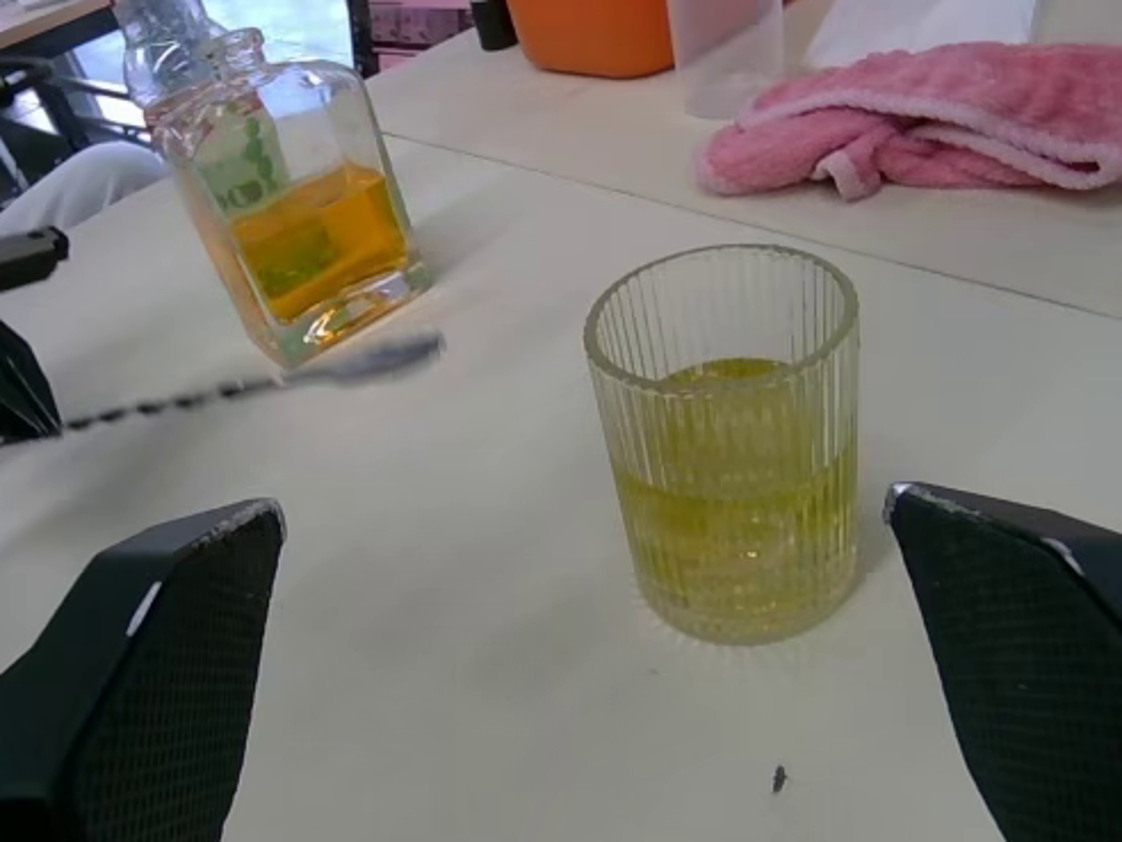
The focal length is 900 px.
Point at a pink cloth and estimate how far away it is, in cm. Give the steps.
Position in the image: (954, 115)
Edge pixels: (953, 47), (960, 186)
Size in the image = √((960 - 953)² + (186 - 47)²) = 139 px
Physical size ≈ 6.7 cm
Distance = focal length · physical size / size in the image = 900 · 6.7 / 139 = 43.4 cm
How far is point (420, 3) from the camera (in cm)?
105.1
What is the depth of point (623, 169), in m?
0.520
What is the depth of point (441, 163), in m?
0.595
